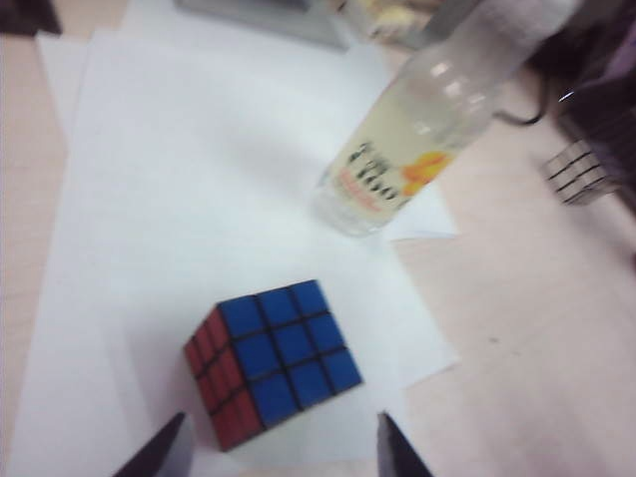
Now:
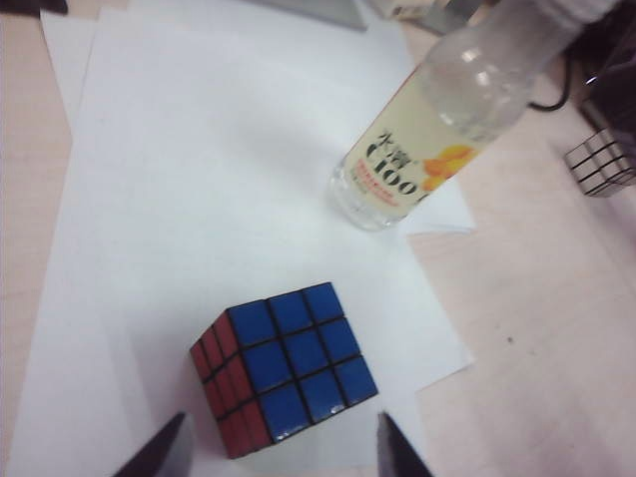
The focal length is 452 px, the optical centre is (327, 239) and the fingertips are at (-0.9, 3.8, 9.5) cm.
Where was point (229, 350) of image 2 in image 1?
[220, 342]
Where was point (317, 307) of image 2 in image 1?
[304, 302]
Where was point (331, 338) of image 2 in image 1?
[318, 331]
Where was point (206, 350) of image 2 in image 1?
[198, 346]
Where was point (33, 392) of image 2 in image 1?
[33, 389]
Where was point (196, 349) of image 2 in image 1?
[189, 346]
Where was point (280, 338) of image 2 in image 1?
[268, 331]
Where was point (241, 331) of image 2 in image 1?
[231, 323]
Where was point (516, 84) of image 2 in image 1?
[485, 93]
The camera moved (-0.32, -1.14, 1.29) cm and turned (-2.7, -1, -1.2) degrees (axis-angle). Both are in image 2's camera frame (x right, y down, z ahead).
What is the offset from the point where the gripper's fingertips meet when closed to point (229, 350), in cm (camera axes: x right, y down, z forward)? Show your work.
Match in image 1: (220, 342)
Lens distortion: small
Corrected for the turn = (220, 342) rotated by (2.7, 1, 1.2) degrees = (227, 317)
Shift in y = 317 − 350 = -33 px
Pixels from centre = 317 − 239 = 78 px
Depth = (focal length × move down − pixels from centre × move ahead) / shift = (452 × (-1.14) − 78 × 1.29) / (-33) = (-515.28 − 100.62) / (-33) = -615.9 / (-33) = 18.7 cm
Right of the camera = (x − centre x) × depth / focal length = (229 − 327) × 18.7 / 452 = -4.1 cm
Down from the camera = (y − centre y) × depth / focal length = (350 − 239) × 18.7 / 452 = 4.6 cm
From the fingertips = (right, down, depth) − fingertips = (-4.1, 4.6, 18.7) − (-0.9, 3.8, 9.5) = (-3.2, 0.8, 9.2) cm
Is that point where the fingertips would close? no
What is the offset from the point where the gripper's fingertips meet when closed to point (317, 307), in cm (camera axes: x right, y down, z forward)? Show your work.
Match in image 1: (304, 302)
Lens distortion: small
Corrected for the turn = (304, 302) rotated by (2.7, 1, 1.2) degrees = (311, 280)
Shift in y = 280 − 307 = -27 px
Pixels from centre = 280 − 239 = 41 px
Depth = (focal length × move down − pixels from centre × move ahead) / shift = (452 × (-1.14) − 41 × 1.29) / (-27) = (-515.28 − 52.89) / (-27) = -568.17 / (-27) = 21.0 cm
Right of the camera = (x − centre x) × depth / focal length = (317 − 327) × 21.0 / 452 = -0.5 cm
Down from the camera = (y − centre y) × depth / focal length = (307 − 239) × 21.0 / 452 = 3.2 cm
From the fingertips = (right, down, depth) − fingertips = (-0.5, 3.2, 21.0) − (-0.9, 3.8, 9.5) = (0.4, -0.6, 11.5) cm
Is that point where the fingertips would close? no
